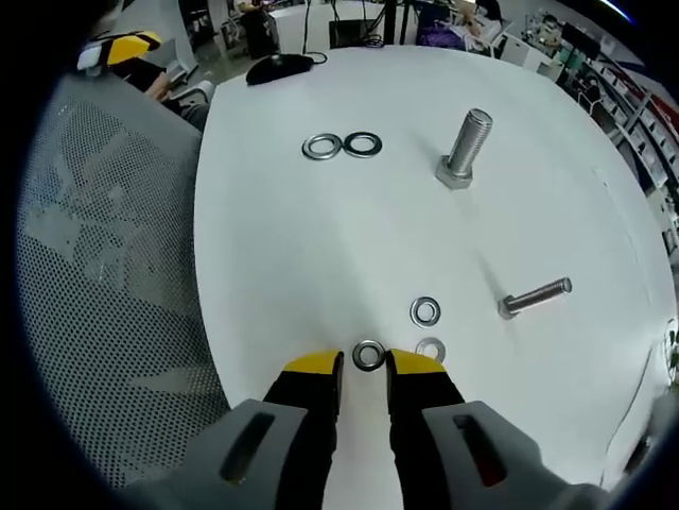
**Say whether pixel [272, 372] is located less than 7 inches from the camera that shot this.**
yep

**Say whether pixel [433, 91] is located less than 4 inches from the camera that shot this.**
nope

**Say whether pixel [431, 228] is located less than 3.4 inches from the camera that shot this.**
nope

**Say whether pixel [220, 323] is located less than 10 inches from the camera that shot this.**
yep

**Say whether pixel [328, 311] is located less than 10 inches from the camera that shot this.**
yep

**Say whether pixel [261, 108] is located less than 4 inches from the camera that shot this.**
nope

